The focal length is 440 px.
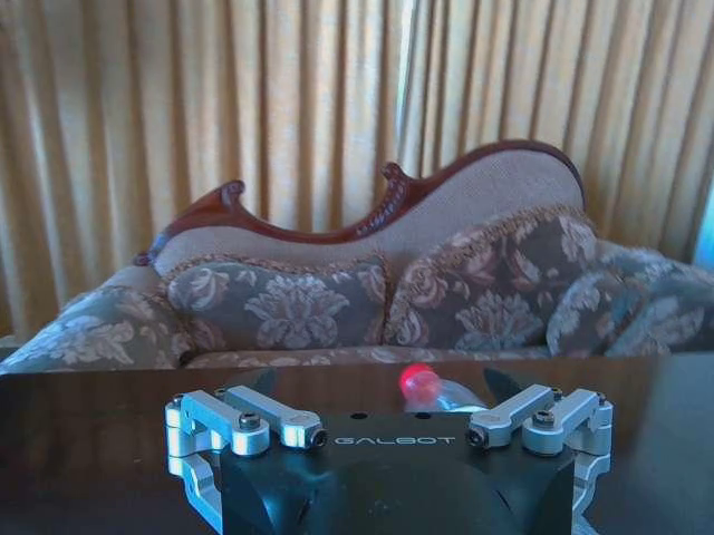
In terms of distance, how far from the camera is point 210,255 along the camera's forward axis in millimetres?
1360

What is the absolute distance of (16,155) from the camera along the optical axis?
1.84 metres

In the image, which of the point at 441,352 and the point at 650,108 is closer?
the point at 441,352

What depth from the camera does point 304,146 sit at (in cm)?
202.6

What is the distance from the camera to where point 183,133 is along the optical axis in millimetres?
1950

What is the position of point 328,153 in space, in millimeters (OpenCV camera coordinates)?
(-143, -565, 2057)

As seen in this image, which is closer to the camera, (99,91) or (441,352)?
(441,352)

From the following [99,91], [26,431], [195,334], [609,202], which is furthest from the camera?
[609,202]

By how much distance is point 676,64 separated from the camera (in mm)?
2239

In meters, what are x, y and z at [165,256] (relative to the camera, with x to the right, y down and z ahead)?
(-0.654, -0.057, 1.480)

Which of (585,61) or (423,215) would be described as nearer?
(423,215)

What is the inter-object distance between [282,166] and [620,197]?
1824 mm

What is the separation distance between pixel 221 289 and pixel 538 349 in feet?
3.35

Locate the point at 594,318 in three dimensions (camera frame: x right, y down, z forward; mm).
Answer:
(644, 122, 1199)

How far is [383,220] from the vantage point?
164.1cm

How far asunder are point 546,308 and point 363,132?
3.722 ft

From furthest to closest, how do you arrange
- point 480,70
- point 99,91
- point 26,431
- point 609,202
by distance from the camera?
point 609,202 > point 480,70 > point 99,91 > point 26,431

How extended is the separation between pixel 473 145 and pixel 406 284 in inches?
42.97

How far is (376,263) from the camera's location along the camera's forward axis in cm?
146.3

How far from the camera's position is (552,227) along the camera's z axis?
145.0cm

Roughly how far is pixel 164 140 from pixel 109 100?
0.26 m

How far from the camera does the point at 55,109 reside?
1.82 meters

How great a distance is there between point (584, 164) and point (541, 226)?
3.672 ft
